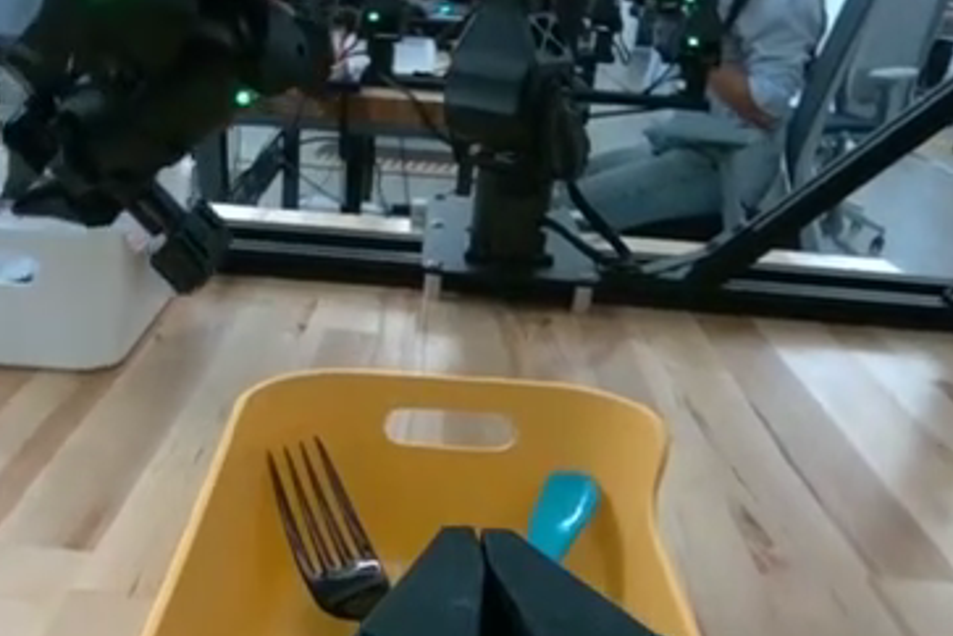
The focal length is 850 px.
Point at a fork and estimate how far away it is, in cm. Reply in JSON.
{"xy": [334, 555], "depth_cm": 29.6}
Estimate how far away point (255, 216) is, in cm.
71.9
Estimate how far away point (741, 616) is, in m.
0.33
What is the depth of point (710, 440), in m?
0.45
